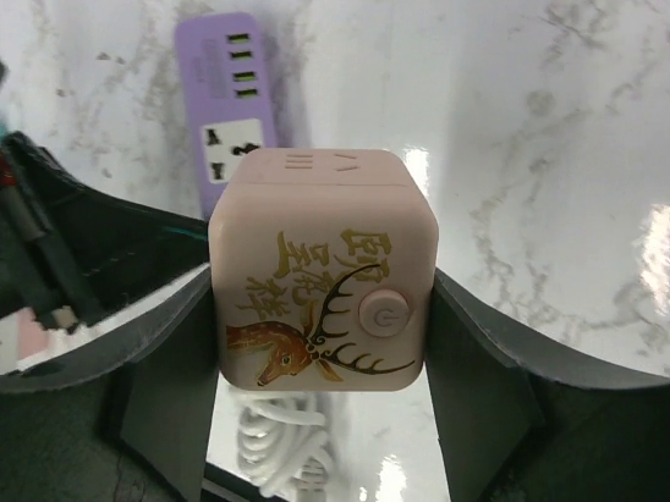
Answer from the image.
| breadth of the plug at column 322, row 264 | 54mm |
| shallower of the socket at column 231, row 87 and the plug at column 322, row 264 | the plug |
